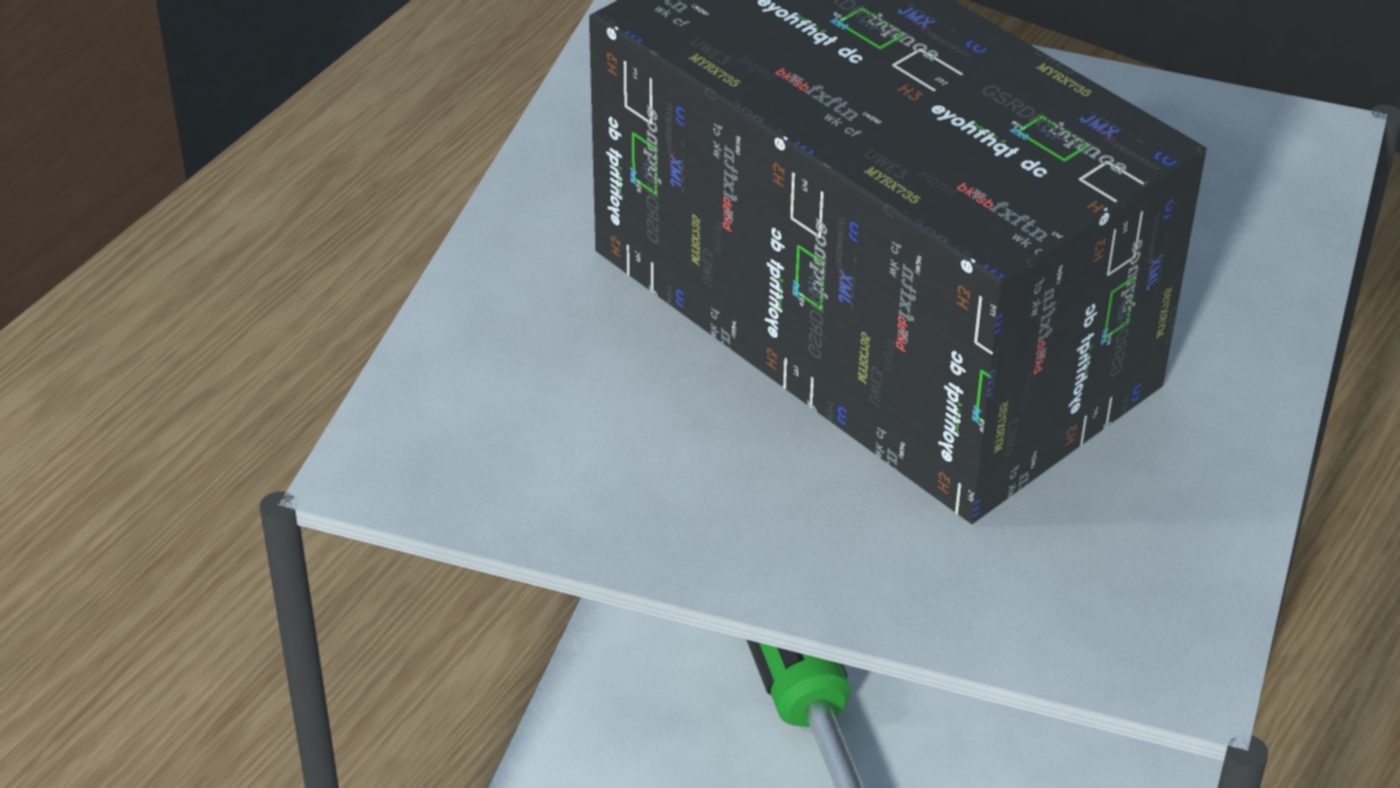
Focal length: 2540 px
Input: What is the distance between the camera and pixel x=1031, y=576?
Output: 56 cm
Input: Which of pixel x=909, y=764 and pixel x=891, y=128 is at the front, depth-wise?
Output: pixel x=891, y=128
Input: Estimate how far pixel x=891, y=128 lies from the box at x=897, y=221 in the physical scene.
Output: 3 cm
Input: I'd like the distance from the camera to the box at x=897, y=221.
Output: 53 cm
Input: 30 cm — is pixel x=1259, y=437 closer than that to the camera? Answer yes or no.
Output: no
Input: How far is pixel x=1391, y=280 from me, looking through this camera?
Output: 98 cm
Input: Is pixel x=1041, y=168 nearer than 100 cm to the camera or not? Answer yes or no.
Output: yes
